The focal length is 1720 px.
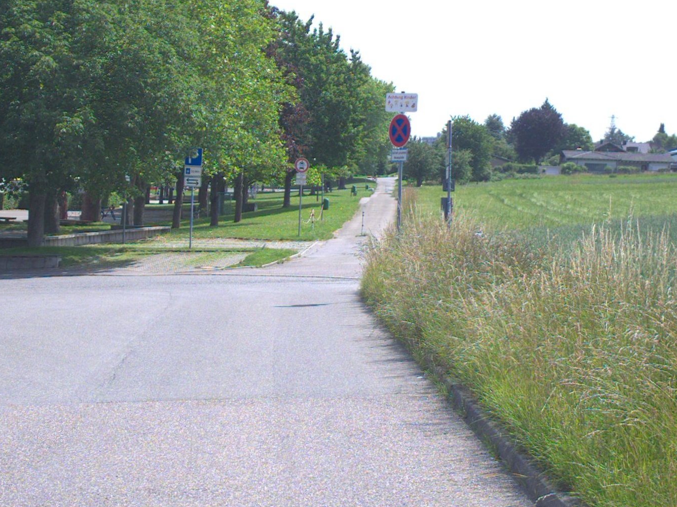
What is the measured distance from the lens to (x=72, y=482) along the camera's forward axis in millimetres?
10311

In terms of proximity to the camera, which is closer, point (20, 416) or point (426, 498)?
point (426, 498)

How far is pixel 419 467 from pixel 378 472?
311mm

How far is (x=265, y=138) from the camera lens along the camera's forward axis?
72.8 m

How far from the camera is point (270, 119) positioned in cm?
7626

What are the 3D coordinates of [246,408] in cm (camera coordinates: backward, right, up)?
(-1434, -77, -129)

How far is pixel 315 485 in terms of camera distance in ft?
33.3

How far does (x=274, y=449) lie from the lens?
38.7 ft

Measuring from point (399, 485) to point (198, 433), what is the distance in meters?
2.82

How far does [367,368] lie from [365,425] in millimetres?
4646

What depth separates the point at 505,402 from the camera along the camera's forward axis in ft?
39.3

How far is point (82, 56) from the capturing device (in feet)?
161

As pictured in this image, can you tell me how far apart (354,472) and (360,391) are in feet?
15.8

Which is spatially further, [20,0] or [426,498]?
[20,0]

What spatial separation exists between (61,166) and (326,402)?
3800 centimetres

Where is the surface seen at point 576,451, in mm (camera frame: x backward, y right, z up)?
(-9179, 1265, -1043)

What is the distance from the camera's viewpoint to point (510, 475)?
1051 centimetres

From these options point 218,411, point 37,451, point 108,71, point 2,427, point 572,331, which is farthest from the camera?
point 108,71

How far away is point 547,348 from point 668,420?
2902 millimetres

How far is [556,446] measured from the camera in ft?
32.3

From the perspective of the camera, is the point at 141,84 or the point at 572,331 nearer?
the point at 572,331

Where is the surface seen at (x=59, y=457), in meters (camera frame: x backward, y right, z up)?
(-11.48, -1.87, -1.36)

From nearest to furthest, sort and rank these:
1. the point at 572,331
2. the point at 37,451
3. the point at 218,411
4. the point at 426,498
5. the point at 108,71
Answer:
the point at 426,498 → the point at 572,331 → the point at 37,451 → the point at 218,411 → the point at 108,71
